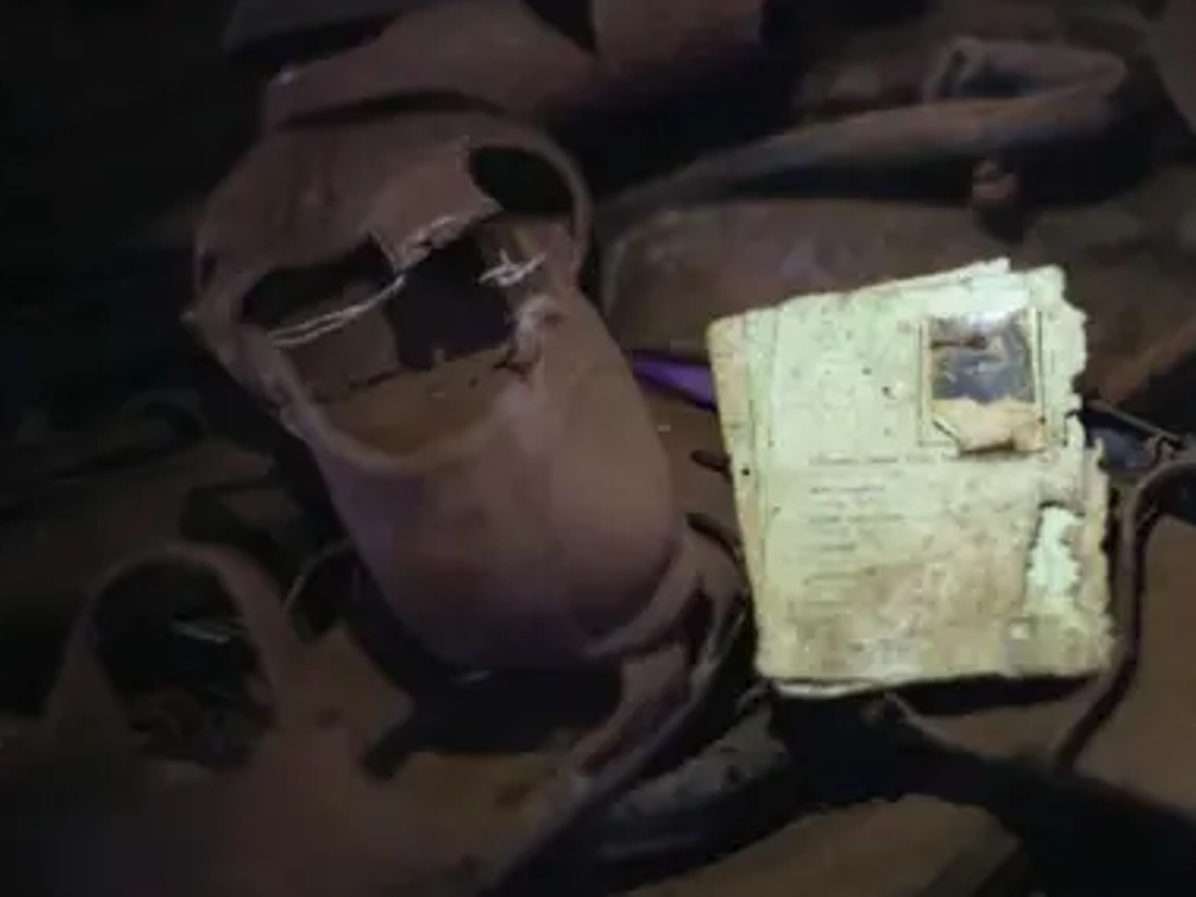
Measure the width of the faded yellow paper booklet from the image.
(a) 4.5 inches
(b) 2.7 inches
Answer: a
What distance separates the faded yellow paper booklet from the camera?
(a) 20.1 inches
(b) 41.2 inches
(c) 84.2 inches
Answer: b
